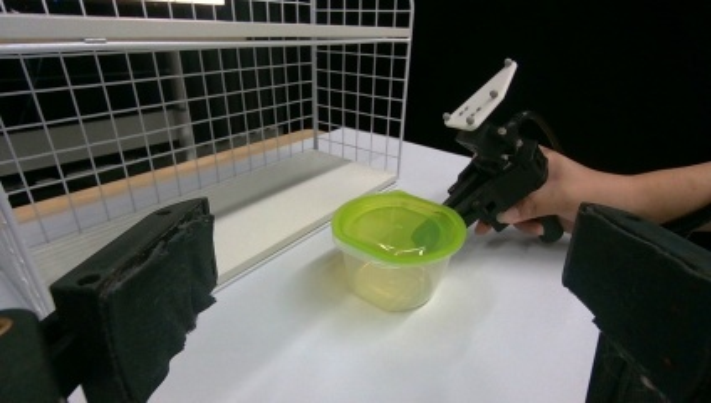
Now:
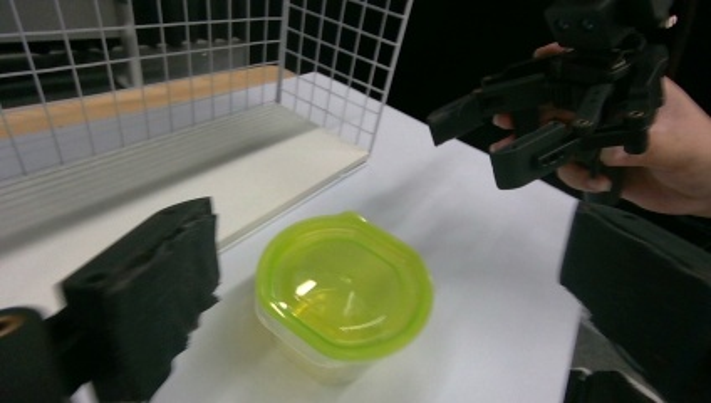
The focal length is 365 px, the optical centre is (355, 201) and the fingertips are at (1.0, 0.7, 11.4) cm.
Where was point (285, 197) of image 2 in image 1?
[330, 209]
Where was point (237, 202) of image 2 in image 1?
[290, 216]
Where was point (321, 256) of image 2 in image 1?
[377, 217]
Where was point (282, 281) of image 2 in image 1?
[351, 232]
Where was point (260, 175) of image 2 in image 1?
[307, 197]
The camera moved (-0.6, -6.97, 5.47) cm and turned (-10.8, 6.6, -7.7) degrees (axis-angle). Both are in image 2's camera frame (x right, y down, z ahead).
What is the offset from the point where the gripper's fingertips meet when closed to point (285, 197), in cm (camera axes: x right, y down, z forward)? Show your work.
In image 1: (330, 209)
Lens distortion: small
Corrected for the turn = (330, 209) rotated by (10.8, -6.6, 7.7) degrees = (290, 133)
Disparity in y = 133 - 197 = -64 px
Pixels from centre = 133 - 201 = -68 px
Depth = (focal length · move down - pixels from centre · move ahead) / disparity = (365 · (-6.97) - (-68) · 5.47) / (-64) = (-2544.05 - (-371.96)) / (-64) = -2172.09 / (-64) = 33.9 cm
Right of the camera = (x - centre x) · depth / focal length = (285 - 355) · 33.9 / 365 = -6.5 cm
Down from the camera = (y - centre y) · depth / focal length = (197 - 201) · 33.9 / 365 = -0.4 cm
From the fingertips = (right, down, depth) - fingertips = (-6.5, -0.4, 33.9) - (1.0, 0.7, 11.4) = (-7.5, -1.1, 22.5) cm
Would the fingertips close on that exact spot? no
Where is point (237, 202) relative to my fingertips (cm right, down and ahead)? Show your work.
In image 1: (290, 216)
Lens distortion: small
Corrected for the turn = (290, 216) rotated by (10.8, -6.6, 7.7) degrees = (248, 134)
Disparity in y = 134 - 202 = -68 px
Pixels from centre = 134 - 201 = -67 px
Depth = (focal length · move down - pixels from centre · move ahead) / disparity = (365 · (-6.97) - (-67) · 5.47) / (-68) = (-2544.05 - (-366.49)) / (-68) = -2177.56 / (-68) = 32.0 cm
Right of the camera = (x - centre x) · depth / focal length = (237 - 355) · 32.0 / 365 = -10.3 cm
Down from the camera = (y - centre y) · depth / focal length = (202 - 201) · 32.0 / 365 = 0.1 cm
From the fingertips = (right, down, depth) - fingertips = (-10.3, 0.1, 32.0) - (1.0, 0.7, 11.4) = (-11.3, -0.6, 20.6) cm
Would the fingertips close on that exact spot? no
